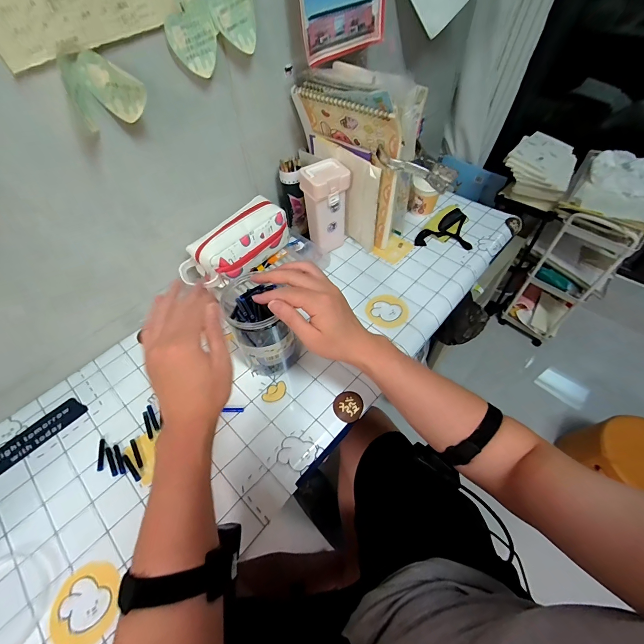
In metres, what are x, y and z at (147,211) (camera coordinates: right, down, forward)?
(-0.283, -0.180, 0.510)

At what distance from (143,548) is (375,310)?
0.474 m

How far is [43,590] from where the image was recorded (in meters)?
0.378

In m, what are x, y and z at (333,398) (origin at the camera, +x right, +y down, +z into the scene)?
(0.018, 0.123, 0.507)

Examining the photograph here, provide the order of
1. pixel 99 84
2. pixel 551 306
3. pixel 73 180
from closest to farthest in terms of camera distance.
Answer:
pixel 99 84 → pixel 73 180 → pixel 551 306

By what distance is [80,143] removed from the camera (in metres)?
0.397

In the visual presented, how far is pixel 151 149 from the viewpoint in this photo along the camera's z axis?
46.6 cm

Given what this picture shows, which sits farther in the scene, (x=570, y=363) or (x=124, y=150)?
(x=570, y=363)

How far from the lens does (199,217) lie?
0.585 metres

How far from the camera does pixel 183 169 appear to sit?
51.9 cm

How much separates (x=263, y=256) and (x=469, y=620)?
1.898ft

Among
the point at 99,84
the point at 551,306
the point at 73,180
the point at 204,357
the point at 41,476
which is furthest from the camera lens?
the point at 551,306

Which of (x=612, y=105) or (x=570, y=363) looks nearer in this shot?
(x=612, y=105)

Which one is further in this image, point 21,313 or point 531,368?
point 531,368

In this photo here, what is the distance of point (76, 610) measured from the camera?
369 millimetres

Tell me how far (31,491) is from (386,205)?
29.00 inches

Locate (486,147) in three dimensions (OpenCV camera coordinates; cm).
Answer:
(68.8, -73.2, 132.1)

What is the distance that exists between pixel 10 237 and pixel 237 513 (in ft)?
1.508

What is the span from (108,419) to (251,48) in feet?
2.009

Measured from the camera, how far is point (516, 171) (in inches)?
42.49

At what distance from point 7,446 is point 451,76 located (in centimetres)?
144.2

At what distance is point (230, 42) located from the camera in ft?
1.476

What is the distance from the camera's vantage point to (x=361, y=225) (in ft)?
2.221
